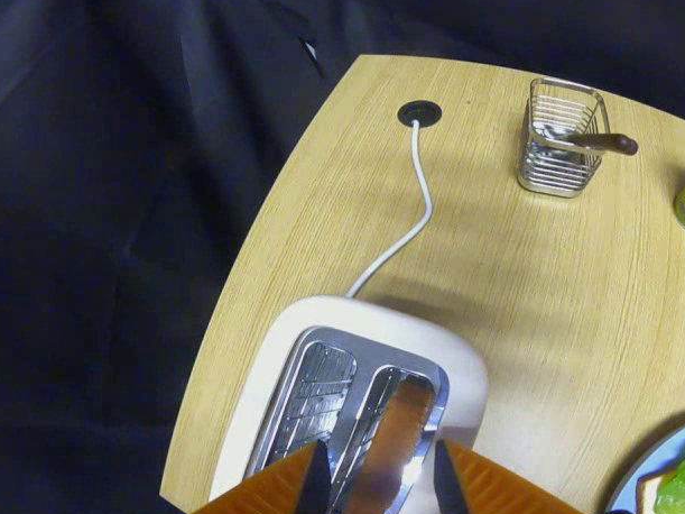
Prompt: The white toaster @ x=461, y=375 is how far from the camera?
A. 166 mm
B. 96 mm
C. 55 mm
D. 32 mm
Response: A. 166 mm

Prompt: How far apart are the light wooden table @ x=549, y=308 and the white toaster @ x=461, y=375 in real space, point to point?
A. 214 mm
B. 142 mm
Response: A. 214 mm

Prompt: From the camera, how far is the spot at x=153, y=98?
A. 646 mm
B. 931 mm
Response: A. 646 mm

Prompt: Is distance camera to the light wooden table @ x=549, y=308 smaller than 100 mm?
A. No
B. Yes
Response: A. No

